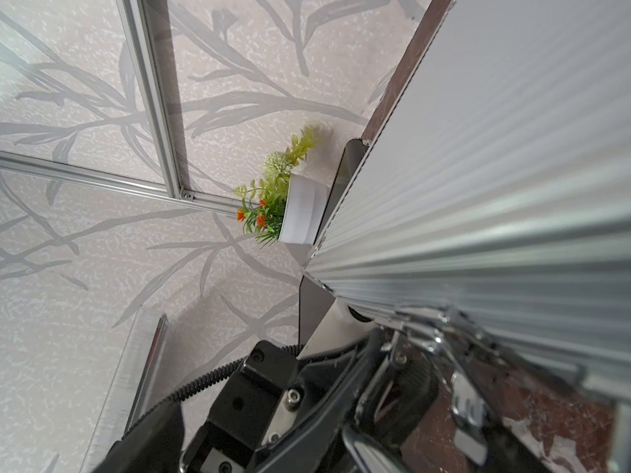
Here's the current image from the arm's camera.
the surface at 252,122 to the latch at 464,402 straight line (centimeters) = 65.7
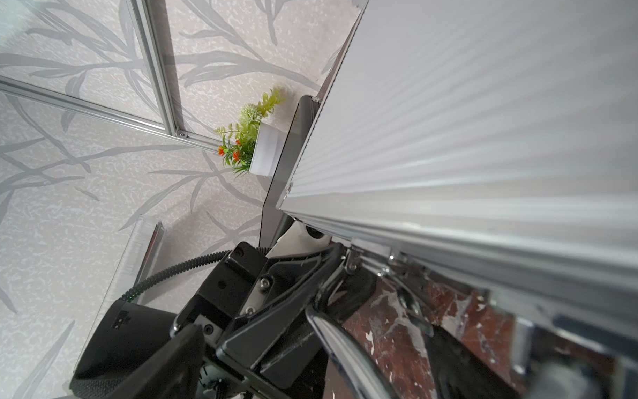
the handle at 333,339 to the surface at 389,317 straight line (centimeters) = 11.6
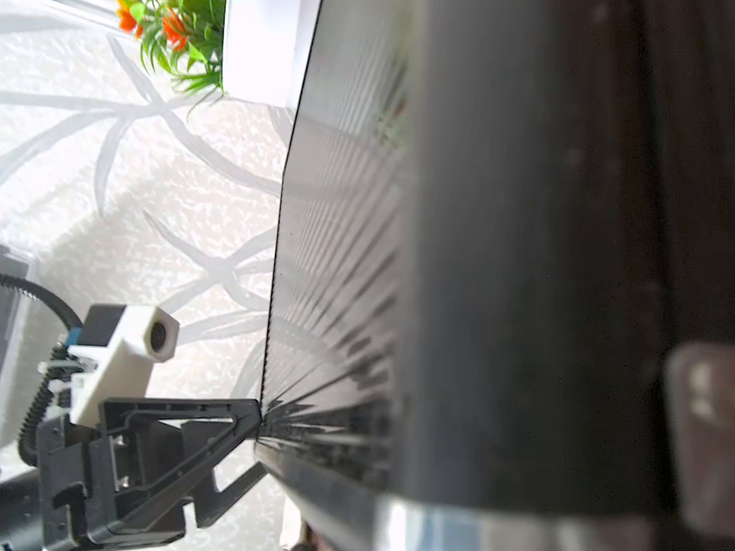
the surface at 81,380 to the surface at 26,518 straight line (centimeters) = 7.3
